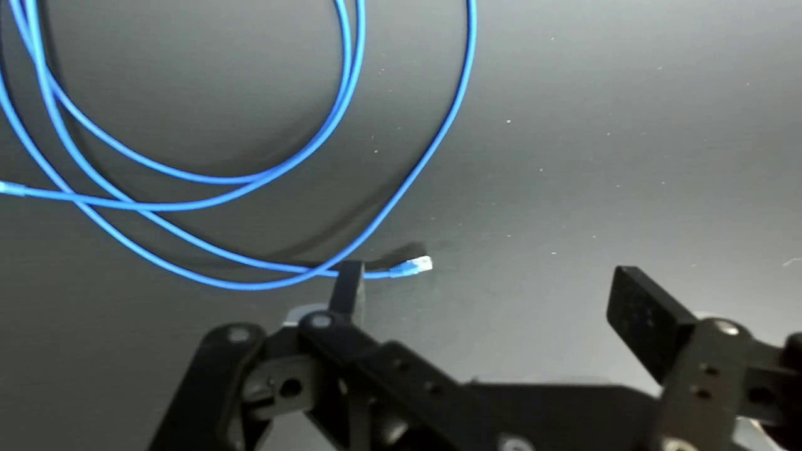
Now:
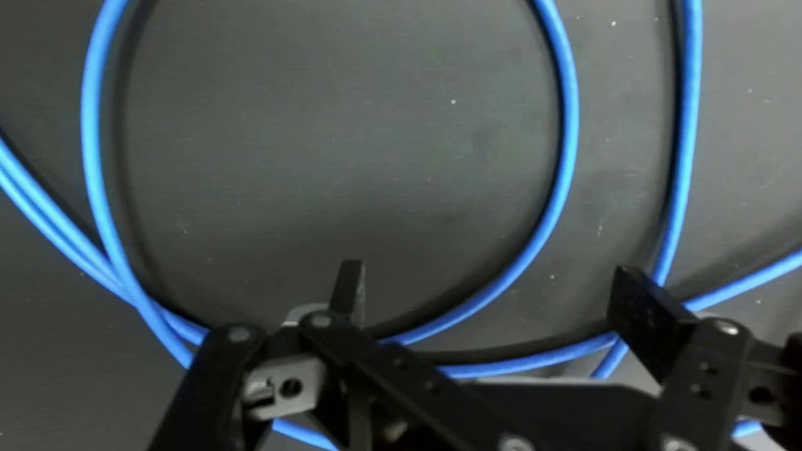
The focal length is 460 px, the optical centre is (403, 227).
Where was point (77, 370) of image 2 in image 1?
hidden
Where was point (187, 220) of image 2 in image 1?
[255, 303]
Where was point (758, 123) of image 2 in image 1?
[492, 247]
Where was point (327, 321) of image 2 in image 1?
on the gripper
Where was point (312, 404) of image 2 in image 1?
on the gripper
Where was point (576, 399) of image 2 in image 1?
on the gripper
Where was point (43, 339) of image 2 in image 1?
[182, 361]
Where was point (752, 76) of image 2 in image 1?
[487, 231]
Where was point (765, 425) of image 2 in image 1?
on the gripper
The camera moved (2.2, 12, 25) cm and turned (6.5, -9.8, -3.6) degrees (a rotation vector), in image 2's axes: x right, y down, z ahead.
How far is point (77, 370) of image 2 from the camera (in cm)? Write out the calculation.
In image 1: hidden, so can't triangulate
Estimated depth: about 22.4 cm
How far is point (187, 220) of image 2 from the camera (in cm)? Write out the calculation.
In image 1: (255, 303)
Lens distortion: small
With the camera's turn undone = (255, 303) rotated by (-6.5, 9.8, 3.6) degrees = (330, 347)
Shift in x = 330 - 187 = 143 px
Pixels from centre = 330 - 403 = -73 px
Depth = (focal length * move right - pixels from centre * move ahead) / shift = (460 * 2.2 - (-73) * 25) / 143 = (1012 - (-1825)) / 143 = 2837 / 143 = 19.8 cm
